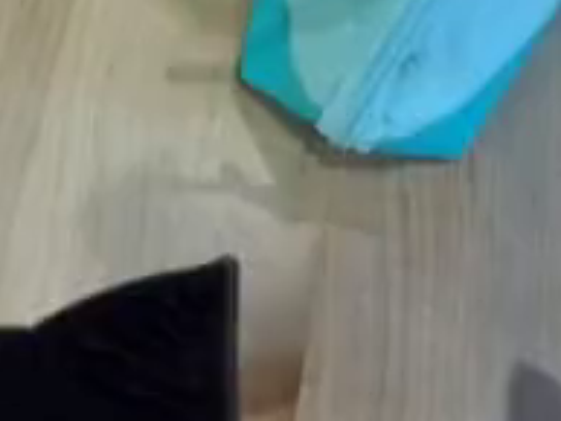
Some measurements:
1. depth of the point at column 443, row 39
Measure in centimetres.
I'd estimate 29.5 cm.
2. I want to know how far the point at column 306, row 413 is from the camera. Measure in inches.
It's 11.9 in away.
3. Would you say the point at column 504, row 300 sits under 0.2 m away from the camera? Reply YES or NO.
NO
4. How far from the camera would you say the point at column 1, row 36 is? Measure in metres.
Somewhere near 0.332 m.
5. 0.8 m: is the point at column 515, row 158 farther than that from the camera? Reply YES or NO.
NO
